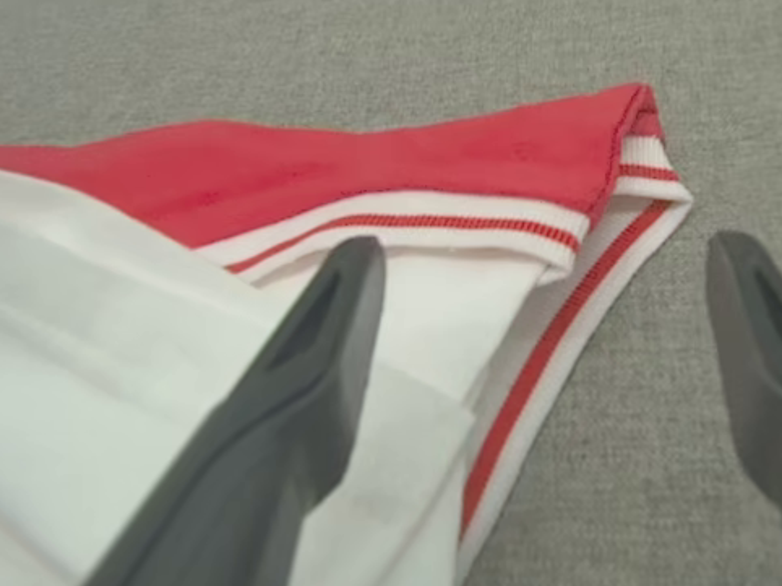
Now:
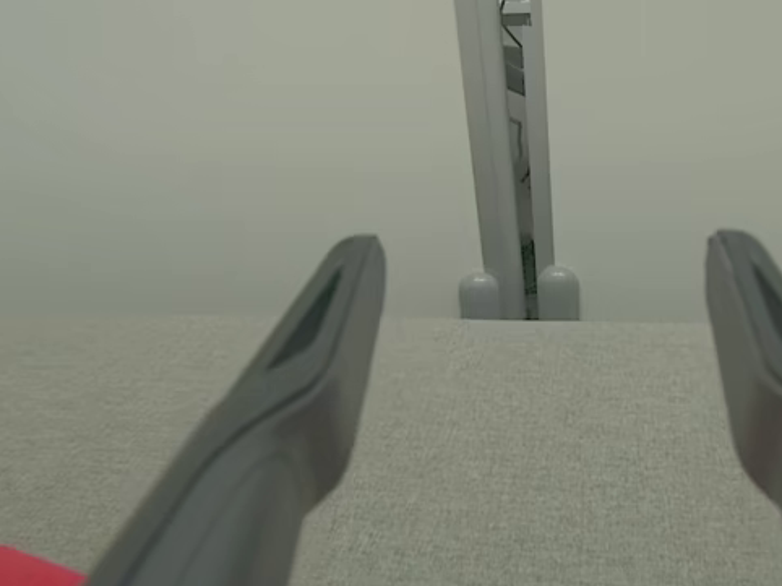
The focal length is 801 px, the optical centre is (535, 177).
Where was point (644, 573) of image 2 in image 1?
[695, 17]
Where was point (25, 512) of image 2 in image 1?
out of view
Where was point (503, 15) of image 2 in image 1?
out of view
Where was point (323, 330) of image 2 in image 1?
on the gripper
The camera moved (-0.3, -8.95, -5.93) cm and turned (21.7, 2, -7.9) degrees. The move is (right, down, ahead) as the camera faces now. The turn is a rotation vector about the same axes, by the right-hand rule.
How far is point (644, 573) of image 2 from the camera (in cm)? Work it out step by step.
Same point in image 1: (695, 17)
Lens distortion: small
Without the rotation = (695, 17) rotated by (-21.7, -2, 7.9) degrees = (665, 345)
Shift in y = 345 − 573 = -228 px
Pixels from centre = 345 − 177 = 168 px
Depth = (focal length × move down − pixels from centre × move ahead) ÷ shift = (801 × (-8.95) − 168 × (-5.93)) ÷ (-228) = (-7168.95 − (-996.24)) ÷ (-228) = -6172.71 ÷ (-228) = 27.1 cm
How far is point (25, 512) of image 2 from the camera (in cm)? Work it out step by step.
Same point in image 1: out of view, so can't triangulate
Depth ≈ 30.7 cm
